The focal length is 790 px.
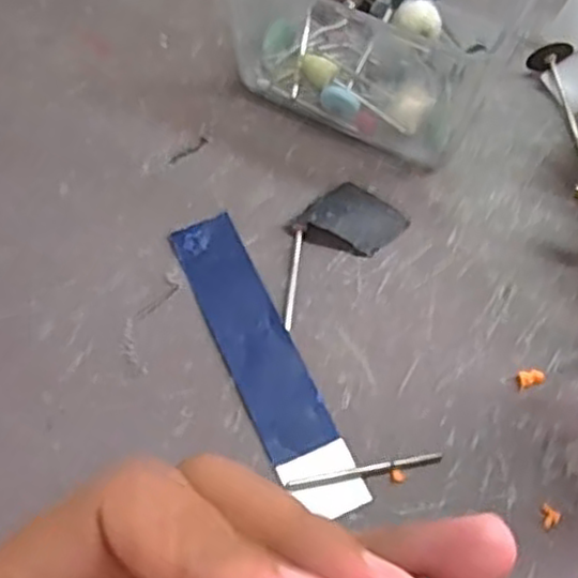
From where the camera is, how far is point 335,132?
11.25 inches

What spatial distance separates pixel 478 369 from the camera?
9.39 inches

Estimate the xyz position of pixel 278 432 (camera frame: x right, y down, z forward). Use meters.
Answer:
(-0.003, 0.041, 0.228)

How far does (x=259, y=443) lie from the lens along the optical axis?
0.744 feet

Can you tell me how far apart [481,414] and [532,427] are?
0.050ft

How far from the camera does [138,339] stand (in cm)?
24.1

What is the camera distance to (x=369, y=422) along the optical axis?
9.10 inches

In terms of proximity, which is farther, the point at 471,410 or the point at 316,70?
the point at 316,70

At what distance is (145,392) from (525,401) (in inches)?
4.40

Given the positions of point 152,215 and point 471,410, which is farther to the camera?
point 152,215

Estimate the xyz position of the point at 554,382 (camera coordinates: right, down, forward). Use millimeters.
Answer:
(80, 28, 238)

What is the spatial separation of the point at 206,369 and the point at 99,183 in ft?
0.26

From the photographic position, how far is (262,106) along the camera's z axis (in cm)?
28.9

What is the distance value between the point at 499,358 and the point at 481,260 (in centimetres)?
3.5

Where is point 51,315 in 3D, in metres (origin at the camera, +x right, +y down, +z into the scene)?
(-0.071, 0.008, 0.242)

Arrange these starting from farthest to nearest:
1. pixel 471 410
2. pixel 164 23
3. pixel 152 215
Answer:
pixel 164 23 → pixel 152 215 → pixel 471 410

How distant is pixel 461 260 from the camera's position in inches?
10.15

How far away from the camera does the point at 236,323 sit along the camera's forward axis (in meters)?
0.24

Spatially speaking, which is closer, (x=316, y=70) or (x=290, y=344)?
(x=290, y=344)

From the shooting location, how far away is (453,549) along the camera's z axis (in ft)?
0.45

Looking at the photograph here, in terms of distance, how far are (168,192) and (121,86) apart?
0.05 meters

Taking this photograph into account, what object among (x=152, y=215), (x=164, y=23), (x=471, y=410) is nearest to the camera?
(x=471, y=410)

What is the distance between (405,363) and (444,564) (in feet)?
0.35
